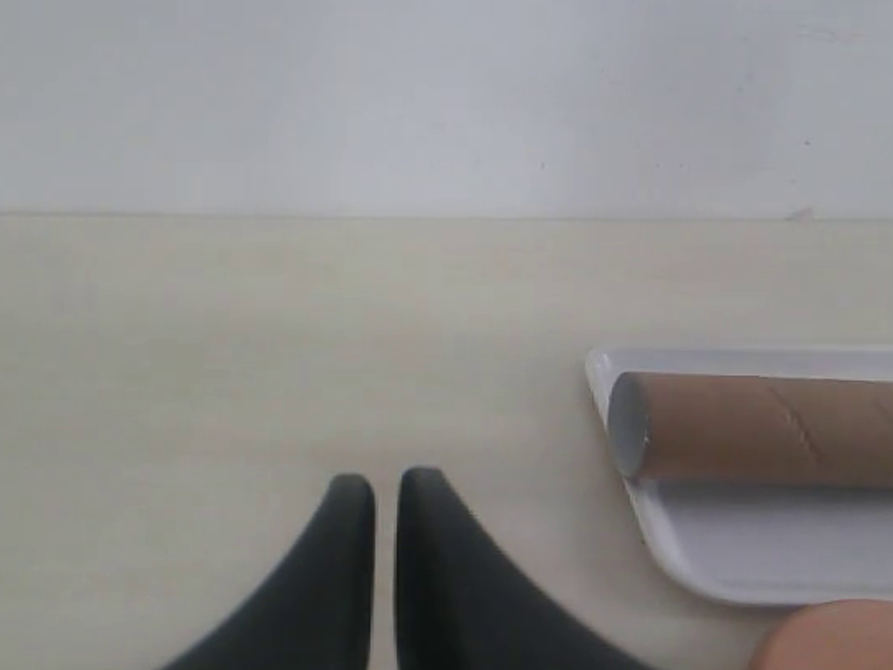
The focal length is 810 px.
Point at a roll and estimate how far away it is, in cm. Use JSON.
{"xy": [680, 427], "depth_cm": 37.6}
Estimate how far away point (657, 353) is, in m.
0.496
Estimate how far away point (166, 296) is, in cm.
56.5
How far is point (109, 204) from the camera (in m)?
0.672
